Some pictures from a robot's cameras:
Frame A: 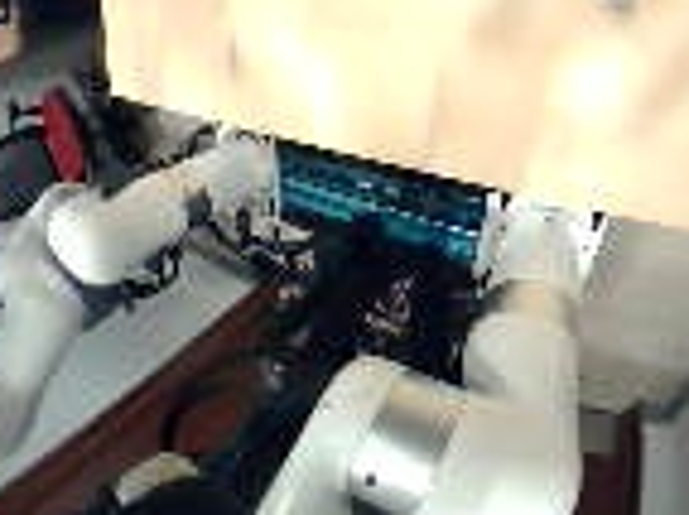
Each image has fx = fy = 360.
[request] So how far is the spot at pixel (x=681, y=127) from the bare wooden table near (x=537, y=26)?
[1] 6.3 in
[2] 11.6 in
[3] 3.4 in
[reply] [1]
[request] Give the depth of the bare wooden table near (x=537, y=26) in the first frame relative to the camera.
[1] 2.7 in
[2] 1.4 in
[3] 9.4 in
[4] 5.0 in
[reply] [3]
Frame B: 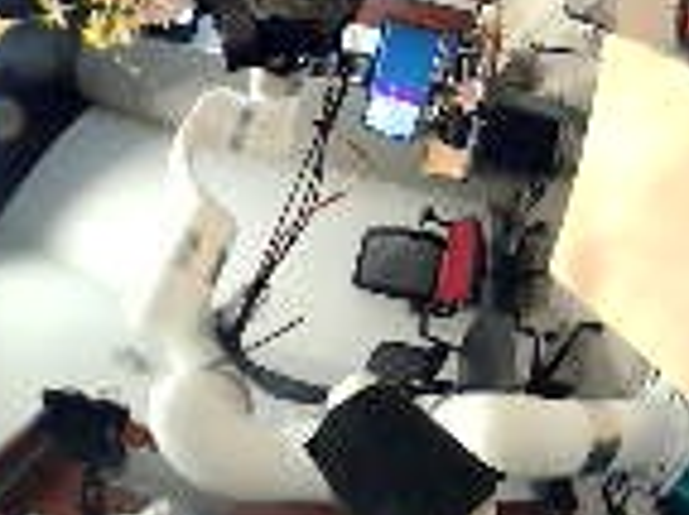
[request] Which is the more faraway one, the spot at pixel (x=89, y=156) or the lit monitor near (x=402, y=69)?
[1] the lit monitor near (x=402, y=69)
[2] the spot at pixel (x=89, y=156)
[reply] [2]
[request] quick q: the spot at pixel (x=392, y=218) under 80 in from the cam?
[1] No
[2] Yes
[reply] [1]
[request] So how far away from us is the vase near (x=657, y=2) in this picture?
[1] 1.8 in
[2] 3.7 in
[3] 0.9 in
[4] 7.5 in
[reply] [4]
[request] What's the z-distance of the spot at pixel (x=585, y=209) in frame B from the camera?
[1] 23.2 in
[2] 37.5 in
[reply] [1]
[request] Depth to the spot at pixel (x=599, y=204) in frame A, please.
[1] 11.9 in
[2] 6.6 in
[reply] [1]
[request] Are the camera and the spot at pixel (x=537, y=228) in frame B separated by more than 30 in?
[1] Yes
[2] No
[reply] [1]
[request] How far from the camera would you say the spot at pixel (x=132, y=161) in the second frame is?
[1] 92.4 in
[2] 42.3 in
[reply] [1]
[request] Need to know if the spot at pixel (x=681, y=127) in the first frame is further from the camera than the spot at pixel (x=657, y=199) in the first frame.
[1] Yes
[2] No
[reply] [2]
